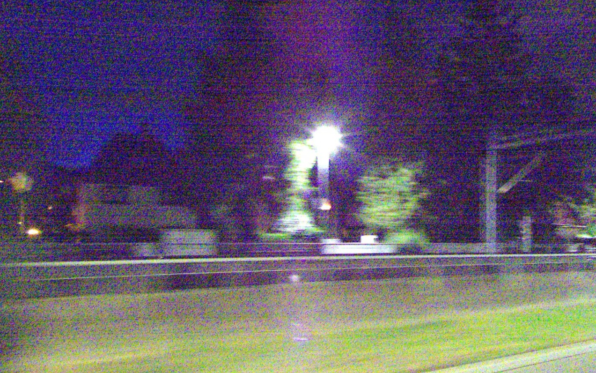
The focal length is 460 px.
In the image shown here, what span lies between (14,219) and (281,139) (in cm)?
1175

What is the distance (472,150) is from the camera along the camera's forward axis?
32.3m

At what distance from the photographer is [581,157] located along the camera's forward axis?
113ft

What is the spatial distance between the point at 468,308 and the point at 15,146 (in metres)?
10.8

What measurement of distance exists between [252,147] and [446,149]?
12.3 metres

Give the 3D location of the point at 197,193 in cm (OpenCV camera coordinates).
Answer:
(-482, 34, 2240)

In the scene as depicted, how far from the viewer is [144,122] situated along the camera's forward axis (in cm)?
3879

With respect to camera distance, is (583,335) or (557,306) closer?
(583,335)

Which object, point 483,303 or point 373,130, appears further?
point 373,130

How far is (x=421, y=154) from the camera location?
26274 mm

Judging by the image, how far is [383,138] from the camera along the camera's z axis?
27609mm

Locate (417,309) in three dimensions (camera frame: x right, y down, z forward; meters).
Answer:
(1.82, 1.80, 6.84)

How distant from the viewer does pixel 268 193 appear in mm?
22774

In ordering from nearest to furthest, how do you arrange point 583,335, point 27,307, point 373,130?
point 27,307 → point 583,335 → point 373,130

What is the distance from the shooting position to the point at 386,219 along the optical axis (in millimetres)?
26180

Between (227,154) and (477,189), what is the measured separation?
730 inches

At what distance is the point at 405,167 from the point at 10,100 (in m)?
23.3

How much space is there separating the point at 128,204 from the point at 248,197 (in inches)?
623

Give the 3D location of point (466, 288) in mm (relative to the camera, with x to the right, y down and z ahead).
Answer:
(2770, 1607, 7395)

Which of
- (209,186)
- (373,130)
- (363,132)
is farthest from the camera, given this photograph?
(363,132)

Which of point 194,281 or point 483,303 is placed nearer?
point 483,303

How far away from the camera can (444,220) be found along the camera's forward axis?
28.9 metres

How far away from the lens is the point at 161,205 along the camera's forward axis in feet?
118
